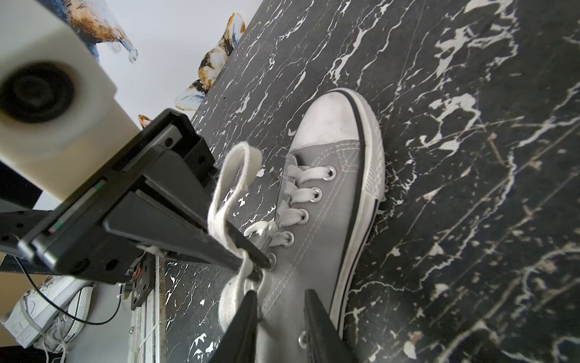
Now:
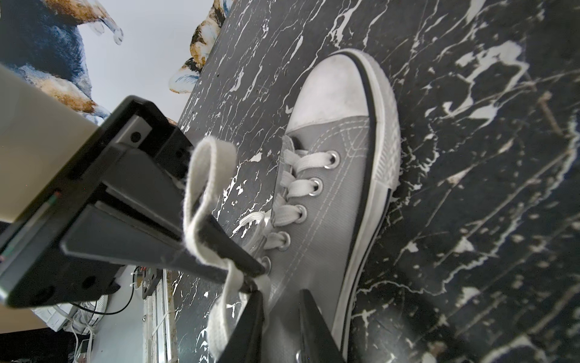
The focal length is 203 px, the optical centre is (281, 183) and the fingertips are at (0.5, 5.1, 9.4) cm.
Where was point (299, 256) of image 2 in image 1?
[301, 252]
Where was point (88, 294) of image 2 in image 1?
[108, 277]
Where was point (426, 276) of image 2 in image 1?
[407, 276]
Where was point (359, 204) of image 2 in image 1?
[352, 209]
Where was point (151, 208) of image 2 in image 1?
[181, 200]
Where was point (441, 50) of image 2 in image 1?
[418, 95]
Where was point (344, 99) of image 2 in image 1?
[340, 126]
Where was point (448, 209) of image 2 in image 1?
[424, 220]
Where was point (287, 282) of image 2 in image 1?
[291, 275]
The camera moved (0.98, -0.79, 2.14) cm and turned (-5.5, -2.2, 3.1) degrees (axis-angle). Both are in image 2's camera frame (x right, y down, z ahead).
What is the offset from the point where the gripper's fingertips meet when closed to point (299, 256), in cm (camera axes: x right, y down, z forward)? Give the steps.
Same point in image 1: (301, 252)
Lens distortion: small
Without the rotation = (301, 252) rotated by (5.5, 2.2, -3.1) degrees = (311, 230)
Disparity in y = 230 - 256 = -26 px
Pixels from centre = 230 - 183 = 47 px
Depth = (focal length * move down - pixels from centre * move ahead) / disparity = (203 * (-0.79) - 47 * 2.14) / (-26) = (-160.37 - 100.58) / (-26) = -260.95 / (-26) = 10.0 cm
Right of the camera ≈ 0.9 cm
Down from the camera ≈ 3.3 cm
From the fingertips = (right, down, depth) - fingertips = (0.9, 3.3, 10.0) - (0.5, 5.1, 9.4) = (0.4, -1.8, 0.6) cm
Between the fingers? maybe
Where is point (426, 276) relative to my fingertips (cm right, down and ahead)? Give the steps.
Same point in image 1: (407, 276)
Lens distortion: small
Without the rotation = (407, 276) rotated by (5.5, 2.2, -3.1) degrees = (417, 248)
Disparity in y = 248 - 276 = -28 px
Pixels from centre = 248 - 183 = 65 px
Depth = (focal length * move down - pixels from centre * move ahead) / disparity = (203 * (-0.79) - 65 * 2.14) / (-28) = (-160.37 - 139.1) / (-28) = -299.47 / (-28) = 10.7 cm
Right of the camera ≈ 7.7 cm
Down from the camera ≈ 4.6 cm
From the fingertips = (right, down, depth) - fingertips = (7.7, 4.6, 10.7) - (0.5, 5.1, 9.4) = (7.2, -0.5, 1.3) cm
Between the fingers? no
